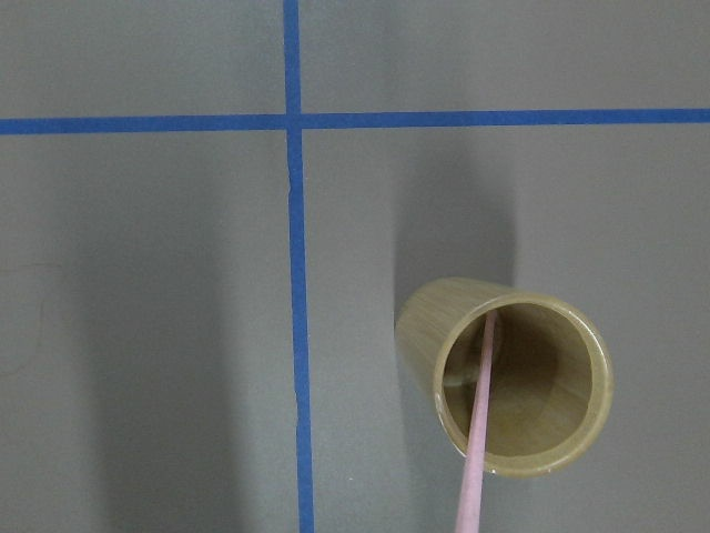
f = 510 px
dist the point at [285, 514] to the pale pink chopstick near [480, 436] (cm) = 18.7
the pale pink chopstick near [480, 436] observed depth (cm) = 22.5
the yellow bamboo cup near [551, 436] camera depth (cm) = 24.1
